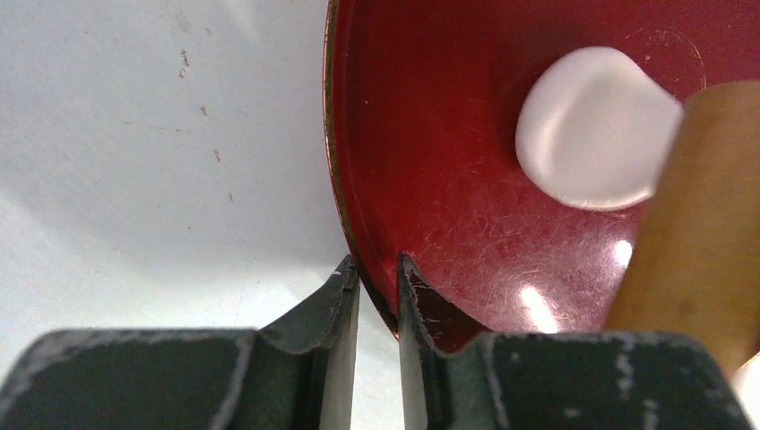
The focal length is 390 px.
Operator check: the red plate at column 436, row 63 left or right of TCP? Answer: right
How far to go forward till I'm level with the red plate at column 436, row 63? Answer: about 2.0 in
